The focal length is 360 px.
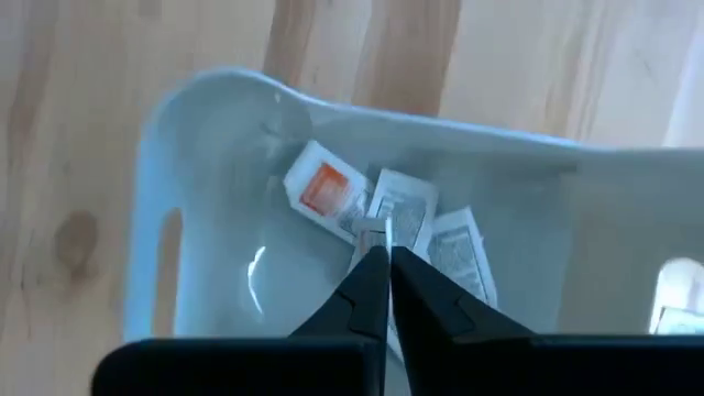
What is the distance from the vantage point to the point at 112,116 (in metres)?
0.16

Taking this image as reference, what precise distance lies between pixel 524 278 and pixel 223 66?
0.607 ft

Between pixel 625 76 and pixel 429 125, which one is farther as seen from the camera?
pixel 625 76

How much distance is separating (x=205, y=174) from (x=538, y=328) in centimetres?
19.1

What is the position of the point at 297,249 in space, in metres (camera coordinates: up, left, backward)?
(-0.024, 0.029, -0.171)

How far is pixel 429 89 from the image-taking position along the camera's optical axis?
0.581ft

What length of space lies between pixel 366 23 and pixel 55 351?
0.688ft

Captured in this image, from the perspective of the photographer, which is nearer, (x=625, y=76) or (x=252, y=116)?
(x=252, y=116)

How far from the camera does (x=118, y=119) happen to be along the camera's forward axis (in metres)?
0.16

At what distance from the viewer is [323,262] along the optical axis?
173 millimetres

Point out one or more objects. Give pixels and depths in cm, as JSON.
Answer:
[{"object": "small white tray", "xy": [209, 220], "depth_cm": 16.5}, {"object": "small packet", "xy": [372, 229], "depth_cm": 16.7}]

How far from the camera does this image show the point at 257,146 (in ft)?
0.54

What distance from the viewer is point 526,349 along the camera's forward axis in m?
0.04

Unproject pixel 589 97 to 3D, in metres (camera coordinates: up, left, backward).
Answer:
(0.055, -0.125, -0.191)

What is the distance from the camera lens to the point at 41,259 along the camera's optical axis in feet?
0.52

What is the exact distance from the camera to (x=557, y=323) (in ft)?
0.64

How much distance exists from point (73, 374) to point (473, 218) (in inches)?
8.03
